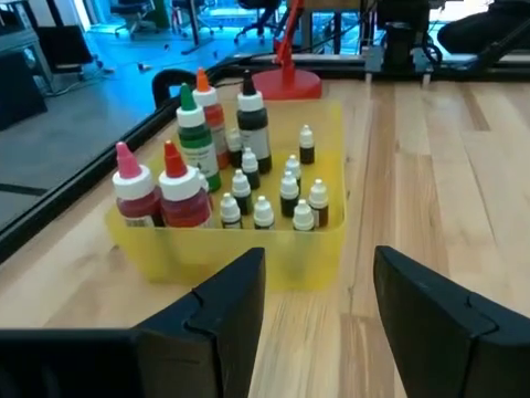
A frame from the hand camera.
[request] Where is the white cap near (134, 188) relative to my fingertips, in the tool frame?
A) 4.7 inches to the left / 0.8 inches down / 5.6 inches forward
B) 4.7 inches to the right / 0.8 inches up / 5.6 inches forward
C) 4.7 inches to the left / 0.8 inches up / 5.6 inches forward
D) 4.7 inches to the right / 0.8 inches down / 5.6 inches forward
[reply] A
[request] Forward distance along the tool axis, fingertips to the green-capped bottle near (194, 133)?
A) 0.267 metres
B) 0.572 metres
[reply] A
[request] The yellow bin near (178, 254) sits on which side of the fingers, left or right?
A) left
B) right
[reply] A
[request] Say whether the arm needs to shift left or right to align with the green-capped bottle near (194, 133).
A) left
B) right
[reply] A
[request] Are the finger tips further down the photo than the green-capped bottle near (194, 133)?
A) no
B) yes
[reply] B
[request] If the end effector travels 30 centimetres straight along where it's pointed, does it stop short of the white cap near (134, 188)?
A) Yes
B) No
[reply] B
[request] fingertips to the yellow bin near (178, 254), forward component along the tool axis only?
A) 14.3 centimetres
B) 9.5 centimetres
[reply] A
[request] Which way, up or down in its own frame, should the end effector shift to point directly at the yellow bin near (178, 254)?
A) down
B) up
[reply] A
